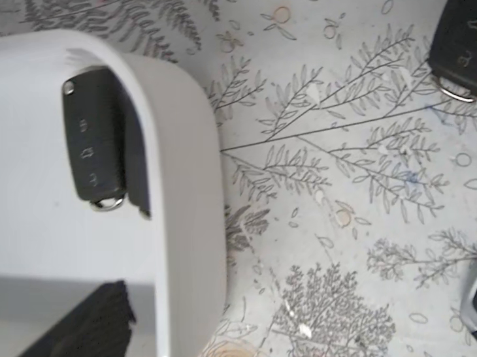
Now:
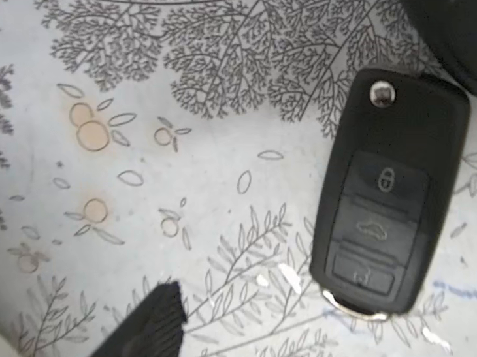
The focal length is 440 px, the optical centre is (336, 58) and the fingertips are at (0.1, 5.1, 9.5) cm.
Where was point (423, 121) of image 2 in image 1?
out of view
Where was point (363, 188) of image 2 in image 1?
out of view
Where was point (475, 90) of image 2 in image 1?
out of view
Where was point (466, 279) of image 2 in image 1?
out of view
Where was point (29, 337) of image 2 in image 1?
[215, 98]
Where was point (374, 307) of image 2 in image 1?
[468, 84]
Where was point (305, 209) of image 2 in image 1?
[426, 30]
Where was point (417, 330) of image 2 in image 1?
out of view
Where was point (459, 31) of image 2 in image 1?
out of view
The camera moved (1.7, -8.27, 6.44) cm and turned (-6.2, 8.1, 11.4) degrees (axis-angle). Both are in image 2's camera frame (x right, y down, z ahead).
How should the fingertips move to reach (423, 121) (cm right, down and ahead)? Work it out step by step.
Same point in image 1: out of view, so can't triangulate
Depth ≈ 11.3 cm
Right of the camera = (x − centre x) × depth / focal length = (423 − 336) × 11.3 / 440 = 2.2 cm
Down from the camera = (y − centre y) × depth / focal length = (121 − 58) × 11.3 / 440 = 1.6 cm
From the fingertips = (right, down, depth) − fingertips = (2.2, 1.6, 11.3) − (0.1, 5.1, 9.5) = (2.1, -3.5, 1.8) cm
Between the fingers? no
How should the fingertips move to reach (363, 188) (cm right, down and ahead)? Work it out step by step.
Same point in image 1: out of view, so can't triangulate
Depth ≈ 11.7 cm
Right of the camera ≈ 0.7 cm
Down from the camera ≈ 3.2 cm
From the fingertips = (right, down, depth) − fingertips = (0.7, 3.2, 11.7) − (0.1, 5.1, 9.5) = (0.6, -1.9, 2.2) cm
Between the fingers? no
